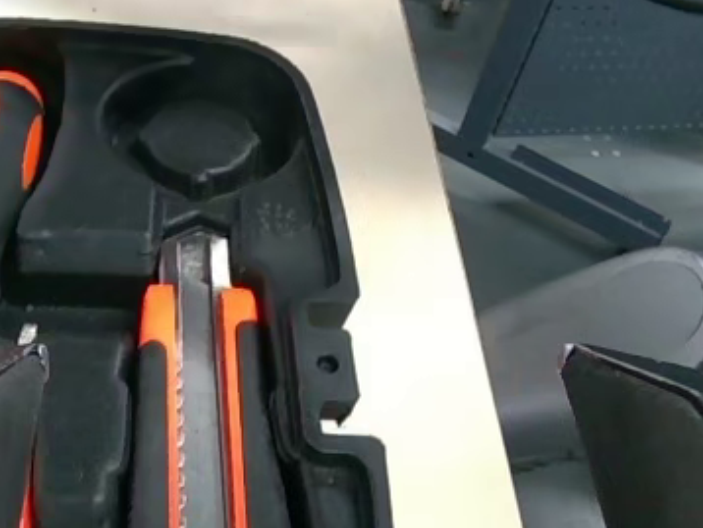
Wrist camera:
The spot at pixel column 40, row 269 is at a depth of 7.4 inches.
The image puts the spot at pixel column 14, row 105 at a depth of 8.4 inches.
The scene depth at the spot at pixel column 150, row 118 is 9.1 inches.
Between the spot at pixel column 101, row 108 and the spot at pixel column 487, row 167, the nearer to the camera turns out to be the spot at pixel column 101, row 108.
